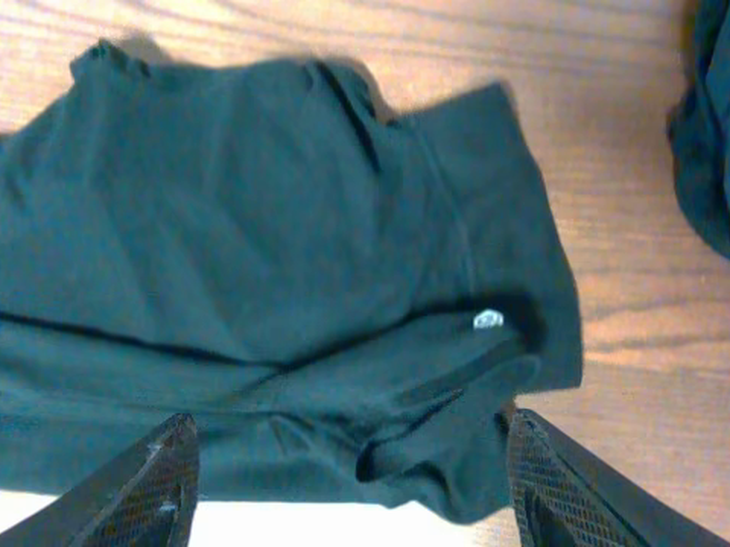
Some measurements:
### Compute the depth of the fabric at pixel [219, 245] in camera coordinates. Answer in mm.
roughly 354 millimeters

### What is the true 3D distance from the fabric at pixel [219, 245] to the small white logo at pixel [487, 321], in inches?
roughly 7.6 inches

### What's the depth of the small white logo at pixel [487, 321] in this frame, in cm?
roughly 30.1 centimeters

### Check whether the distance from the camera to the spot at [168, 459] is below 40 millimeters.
nope

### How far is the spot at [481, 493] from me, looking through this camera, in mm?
roughly 302 millimeters

